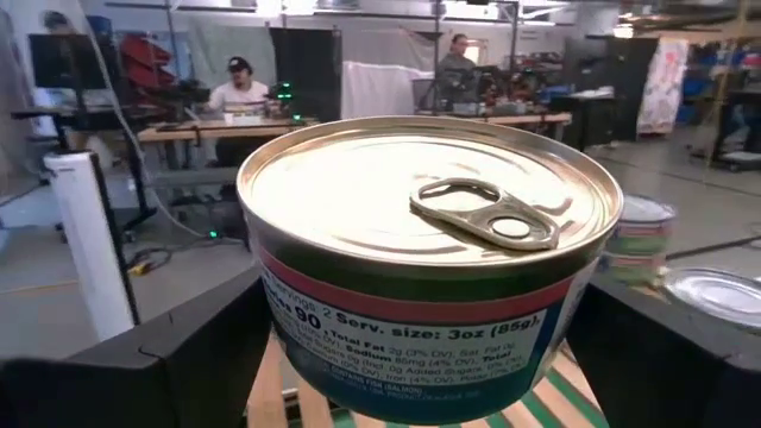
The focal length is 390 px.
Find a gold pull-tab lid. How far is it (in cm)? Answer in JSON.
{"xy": [508, 224], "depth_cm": 8.0}
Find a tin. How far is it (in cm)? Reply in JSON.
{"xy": [640, 237], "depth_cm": 33.7}
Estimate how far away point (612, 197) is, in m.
0.08
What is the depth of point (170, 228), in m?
3.16
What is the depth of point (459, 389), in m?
0.07
